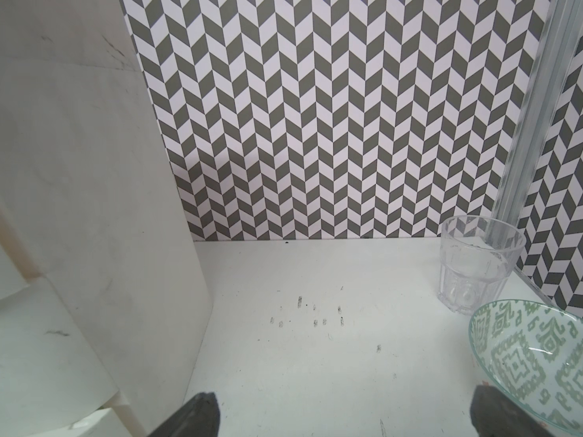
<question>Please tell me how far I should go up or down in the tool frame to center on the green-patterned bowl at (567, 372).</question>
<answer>100 mm down.</answer>
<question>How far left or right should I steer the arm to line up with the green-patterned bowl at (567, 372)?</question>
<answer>202 mm to the right.</answer>
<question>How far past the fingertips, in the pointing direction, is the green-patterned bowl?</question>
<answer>Around 94 mm.</answer>
